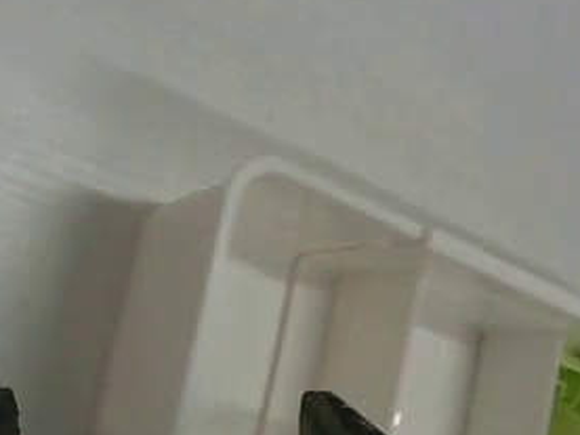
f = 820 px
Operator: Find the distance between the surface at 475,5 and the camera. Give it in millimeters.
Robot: about 378 millimeters
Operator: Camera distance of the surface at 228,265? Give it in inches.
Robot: about 11 inches
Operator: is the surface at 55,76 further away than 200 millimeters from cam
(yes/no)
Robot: yes
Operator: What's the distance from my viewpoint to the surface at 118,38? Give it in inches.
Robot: about 10 inches
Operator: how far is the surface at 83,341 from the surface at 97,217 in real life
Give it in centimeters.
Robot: about 4 centimeters
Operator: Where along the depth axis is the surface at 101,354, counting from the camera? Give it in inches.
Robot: about 10 inches
